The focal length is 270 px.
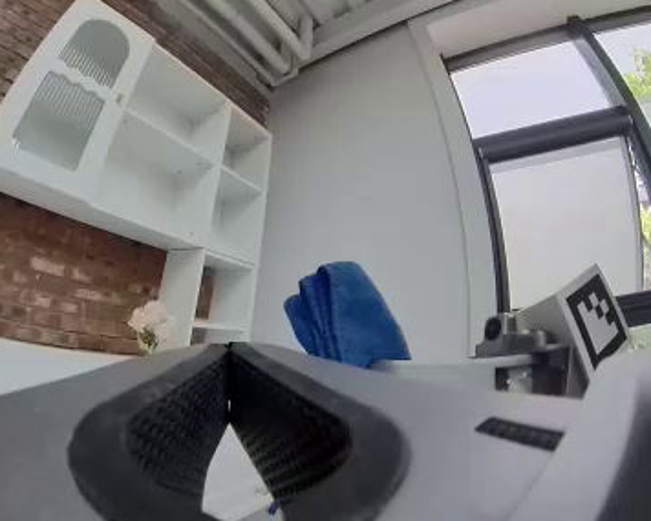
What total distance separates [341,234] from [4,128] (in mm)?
1326

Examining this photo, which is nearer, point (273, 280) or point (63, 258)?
point (63, 258)

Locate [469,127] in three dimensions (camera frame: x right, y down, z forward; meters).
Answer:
(0.878, -0.717, 1.521)

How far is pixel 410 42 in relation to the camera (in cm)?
137.8

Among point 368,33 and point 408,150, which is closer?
point 408,150

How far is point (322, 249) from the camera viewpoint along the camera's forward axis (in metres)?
1.385

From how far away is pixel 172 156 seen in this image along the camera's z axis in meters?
0.851

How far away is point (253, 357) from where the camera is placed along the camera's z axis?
4.18 inches

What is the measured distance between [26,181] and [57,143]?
0.416 feet

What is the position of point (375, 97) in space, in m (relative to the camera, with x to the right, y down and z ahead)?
(0.328, -0.873, 1.421)

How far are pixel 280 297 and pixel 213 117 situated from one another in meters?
0.933

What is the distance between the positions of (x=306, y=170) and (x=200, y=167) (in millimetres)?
715

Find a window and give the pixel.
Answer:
(564,194)

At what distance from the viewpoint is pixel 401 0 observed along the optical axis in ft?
4.238

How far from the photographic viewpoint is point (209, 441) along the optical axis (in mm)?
89

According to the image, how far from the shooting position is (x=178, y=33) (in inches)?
41.38

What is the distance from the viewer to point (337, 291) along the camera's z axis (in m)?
0.184

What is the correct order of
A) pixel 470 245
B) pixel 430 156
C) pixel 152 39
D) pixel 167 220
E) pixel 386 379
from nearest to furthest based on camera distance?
pixel 386 379 < pixel 152 39 < pixel 167 220 < pixel 470 245 < pixel 430 156
